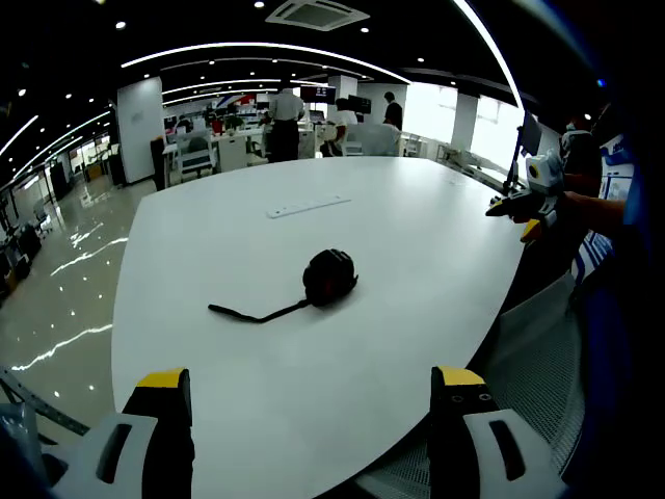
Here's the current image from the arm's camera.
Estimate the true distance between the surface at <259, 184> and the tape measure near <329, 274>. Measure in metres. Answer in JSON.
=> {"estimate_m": 0.62}
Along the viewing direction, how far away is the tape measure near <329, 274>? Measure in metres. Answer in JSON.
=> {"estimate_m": 0.34}
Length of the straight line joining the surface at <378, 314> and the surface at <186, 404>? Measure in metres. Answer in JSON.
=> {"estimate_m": 0.33}
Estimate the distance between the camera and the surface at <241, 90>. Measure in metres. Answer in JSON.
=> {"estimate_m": 4.95}
